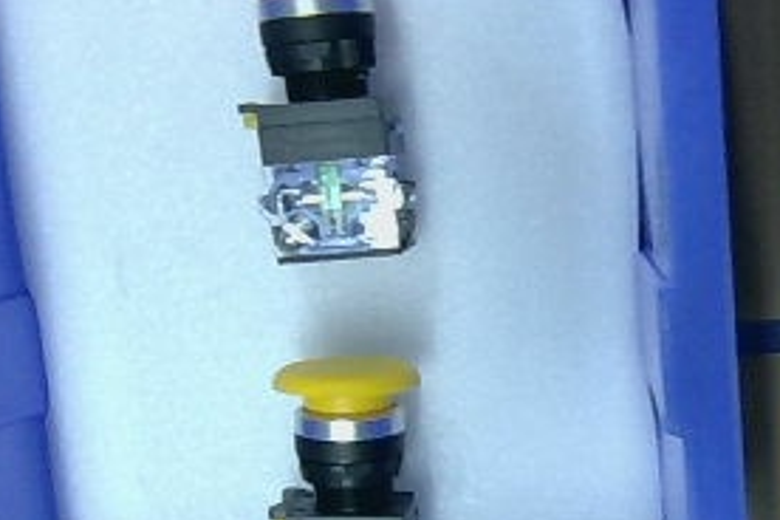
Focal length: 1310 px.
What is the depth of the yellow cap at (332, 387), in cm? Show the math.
Real span ≈ 3.6 cm
Edges: (275, 387), (416, 387)
Span in pixels = 416 − 275 = 141 px
Depth = focal length × real span ÷ span in pixels = 1310 × 3.6 ÷ 141 = 33.4 cm
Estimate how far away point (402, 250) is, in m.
0.335
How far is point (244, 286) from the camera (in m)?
0.362
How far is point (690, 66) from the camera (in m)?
0.247
